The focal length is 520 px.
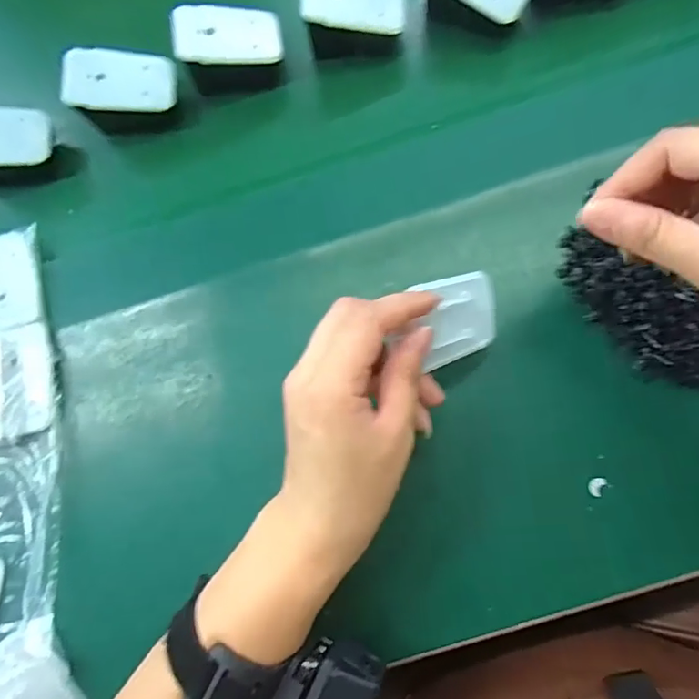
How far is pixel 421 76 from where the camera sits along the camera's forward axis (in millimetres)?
382

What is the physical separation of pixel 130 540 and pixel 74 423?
8.0 centimetres

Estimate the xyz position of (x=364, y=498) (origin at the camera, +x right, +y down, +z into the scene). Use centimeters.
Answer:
(0.7, 6.6, 23.1)

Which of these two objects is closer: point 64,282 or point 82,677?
point 82,677

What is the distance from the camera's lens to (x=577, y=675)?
31.5 centimetres

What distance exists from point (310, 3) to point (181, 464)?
0.989 feet

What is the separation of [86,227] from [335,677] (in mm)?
321

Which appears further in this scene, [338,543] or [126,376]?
[126,376]

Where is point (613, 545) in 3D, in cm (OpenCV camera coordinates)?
(14.5, 10.7, 28.5)

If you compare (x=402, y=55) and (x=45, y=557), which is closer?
(x=45, y=557)

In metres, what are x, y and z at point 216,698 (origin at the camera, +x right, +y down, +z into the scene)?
(-0.058, 0.153, 0.228)

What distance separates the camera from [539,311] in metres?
0.32

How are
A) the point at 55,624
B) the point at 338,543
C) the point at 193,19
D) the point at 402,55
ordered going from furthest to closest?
the point at 402,55 > the point at 193,19 > the point at 55,624 > the point at 338,543

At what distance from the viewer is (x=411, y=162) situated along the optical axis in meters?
0.41

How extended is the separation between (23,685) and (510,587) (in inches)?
10.68

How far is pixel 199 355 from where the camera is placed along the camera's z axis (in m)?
0.34

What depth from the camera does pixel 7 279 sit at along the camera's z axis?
1.105ft

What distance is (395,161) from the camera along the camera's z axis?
1.357 feet

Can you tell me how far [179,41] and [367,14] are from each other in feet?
0.40

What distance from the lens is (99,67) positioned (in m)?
0.34

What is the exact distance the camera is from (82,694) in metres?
0.29

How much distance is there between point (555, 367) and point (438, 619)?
0.16m

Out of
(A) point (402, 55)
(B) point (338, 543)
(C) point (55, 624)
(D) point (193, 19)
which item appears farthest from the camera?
(A) point (402, 55)
